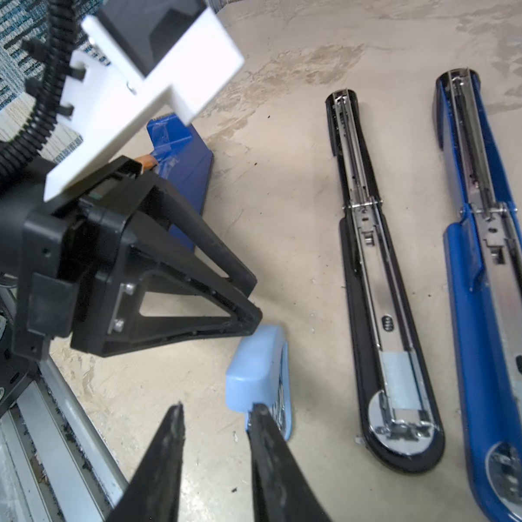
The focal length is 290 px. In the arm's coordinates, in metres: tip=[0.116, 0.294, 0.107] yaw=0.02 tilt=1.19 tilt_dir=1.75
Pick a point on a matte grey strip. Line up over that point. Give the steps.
Matte grey strip: at (400, 375)
Where the gripper would land: (281, 464)
Gap right in the picture ≈ 0.068 m
Gap up in the picture ≈ 0.026 m
Picture right, in the arm's axes = (cos(yaw), sin(yaw)) = (cos(0.02), sin(0.02)) = (1.000, 0.020)
Picture up, in the arm's axes = (-sin(yaw), cos(yaw)) = (-0.020, 1.000)
Move = gap right × picture right + gap up × picture up = 0.068 × (1.000, 0.020) + 0.026 × (-0.020, 1.000) = (0.067, 0.027) m
Goal = tip + move = (0.116, 0.294) + (0.067, 0.027) = (0.183, 0.321) m
Length of the move = √(0.067² + 0.027²) = 0.072 m
Lined up to begin with (within 0.02 m)? 0.072 ≥ 0.02, so no
